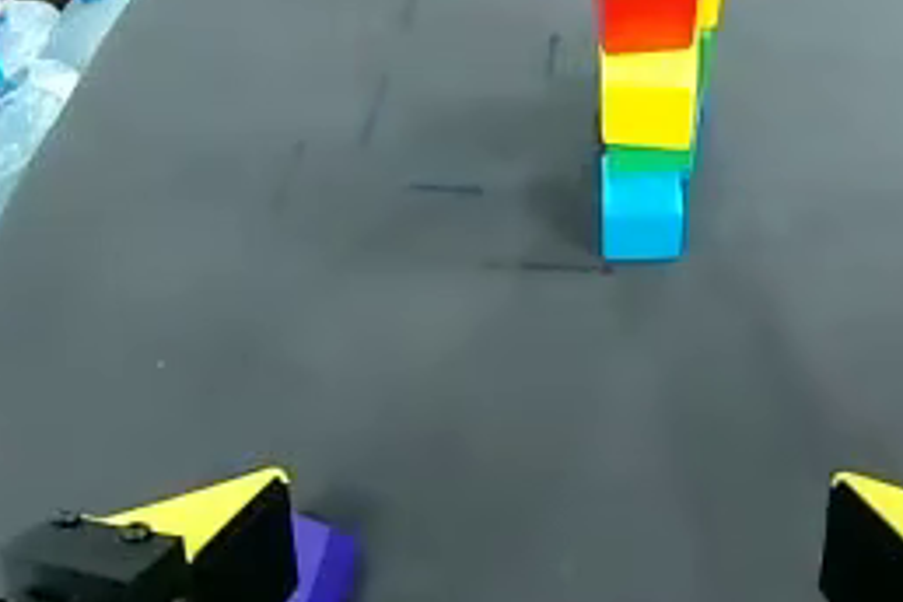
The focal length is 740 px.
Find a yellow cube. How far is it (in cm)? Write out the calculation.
Location: (649, 92)
Edge pixels: (603, 96), (694, 96)
Apparent size = 694 - 603 = 91 px
Physical size ≈ 2.9 cm
Depth = focal length · physical size / apparent size = 740 · 2.9 / 91 = 23.6 cm
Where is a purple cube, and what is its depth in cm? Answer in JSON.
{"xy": [323, 551], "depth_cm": 20.4}
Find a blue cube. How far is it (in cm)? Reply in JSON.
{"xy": [642, 201], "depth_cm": 27.2}
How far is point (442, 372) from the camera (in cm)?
26.9
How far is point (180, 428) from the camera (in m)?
0.26
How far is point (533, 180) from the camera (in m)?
0.32
